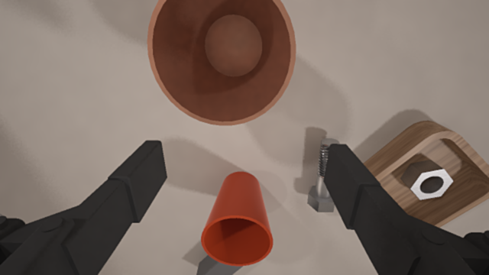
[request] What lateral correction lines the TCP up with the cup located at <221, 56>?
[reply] Left by 0.027 meters.
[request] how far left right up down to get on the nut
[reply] Right by 0.217 meters and down by 0.102 meters.
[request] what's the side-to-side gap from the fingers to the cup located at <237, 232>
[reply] Left by 0.012 meters.
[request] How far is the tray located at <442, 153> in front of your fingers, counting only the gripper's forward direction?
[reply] About 0.137 meters.
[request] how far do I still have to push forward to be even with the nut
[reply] About 0.130 meters.
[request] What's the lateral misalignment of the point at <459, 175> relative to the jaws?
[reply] Right by 0.254 meters.
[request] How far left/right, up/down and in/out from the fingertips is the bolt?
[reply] Right by 0.086 meters, down by 0.109 meters and forward by 0.117 meters.
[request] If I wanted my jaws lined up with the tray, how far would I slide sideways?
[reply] Right by 0.223 meters.
